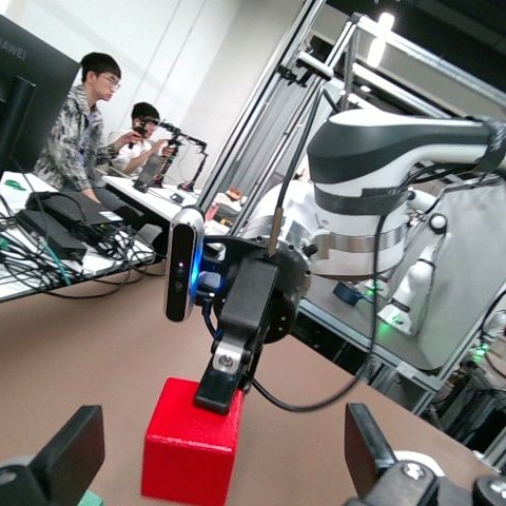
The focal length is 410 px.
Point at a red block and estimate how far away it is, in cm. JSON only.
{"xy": [190, 448], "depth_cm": 28.1}
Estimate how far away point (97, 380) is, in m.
0.660
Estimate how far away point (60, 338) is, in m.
0.708
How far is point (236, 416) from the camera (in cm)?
31.9
